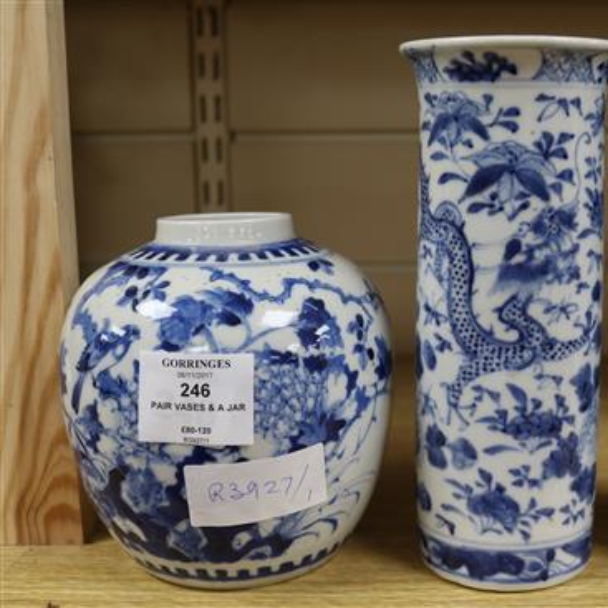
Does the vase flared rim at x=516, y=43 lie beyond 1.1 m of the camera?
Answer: nope
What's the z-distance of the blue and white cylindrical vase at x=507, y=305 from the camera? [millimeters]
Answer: 662 mm
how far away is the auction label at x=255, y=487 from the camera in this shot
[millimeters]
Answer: 656 mm
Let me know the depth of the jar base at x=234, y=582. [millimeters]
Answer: 684 mm
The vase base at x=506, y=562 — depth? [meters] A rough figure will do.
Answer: 0.68 m
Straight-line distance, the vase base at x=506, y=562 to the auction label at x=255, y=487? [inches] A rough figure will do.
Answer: 5 in
